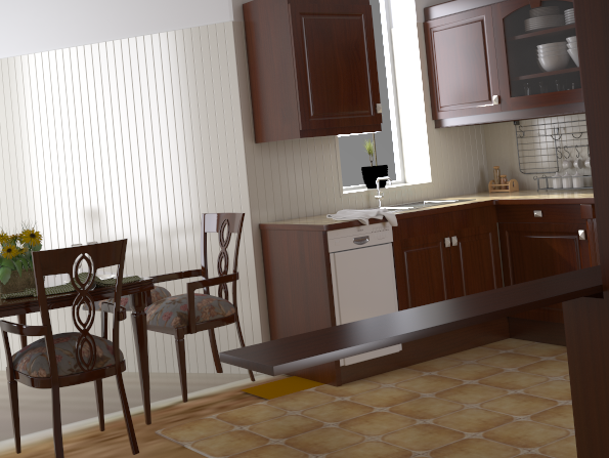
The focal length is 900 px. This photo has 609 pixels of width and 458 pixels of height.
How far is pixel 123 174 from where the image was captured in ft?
17.3

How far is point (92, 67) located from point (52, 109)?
385mm

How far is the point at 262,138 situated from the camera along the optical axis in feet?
16.2

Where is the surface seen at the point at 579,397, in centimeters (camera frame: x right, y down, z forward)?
(68, 41, 231)

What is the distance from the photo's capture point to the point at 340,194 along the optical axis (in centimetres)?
535

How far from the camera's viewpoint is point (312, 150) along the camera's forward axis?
206 inches

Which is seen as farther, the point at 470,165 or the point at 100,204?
the point at 470,165

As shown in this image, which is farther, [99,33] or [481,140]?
[481,140]

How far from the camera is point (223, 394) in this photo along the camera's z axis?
4701 mm

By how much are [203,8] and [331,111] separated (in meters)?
0.97

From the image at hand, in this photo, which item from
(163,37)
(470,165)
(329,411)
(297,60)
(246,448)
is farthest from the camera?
(470,165)

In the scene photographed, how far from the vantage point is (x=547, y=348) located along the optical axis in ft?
16.5

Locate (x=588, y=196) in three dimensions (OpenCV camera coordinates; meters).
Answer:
(1.49, -0.18, 4.81)

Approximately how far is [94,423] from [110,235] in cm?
132

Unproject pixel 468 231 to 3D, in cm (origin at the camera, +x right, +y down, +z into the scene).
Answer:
(92, 1, 514)

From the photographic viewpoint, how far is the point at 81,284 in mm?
3073

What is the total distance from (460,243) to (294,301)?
1009mm

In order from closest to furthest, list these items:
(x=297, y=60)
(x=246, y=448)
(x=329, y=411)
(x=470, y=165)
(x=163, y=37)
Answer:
(x=246, y=448) → (x=329, y=411) → (x=297, y=60) → (x=163, y=37) → (x=470, y=165)

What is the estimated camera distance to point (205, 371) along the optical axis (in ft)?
17.1

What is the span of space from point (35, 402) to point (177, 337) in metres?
1.50

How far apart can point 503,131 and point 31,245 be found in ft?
11.3

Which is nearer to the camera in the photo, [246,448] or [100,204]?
[246,448]

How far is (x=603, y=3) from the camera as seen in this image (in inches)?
82.1
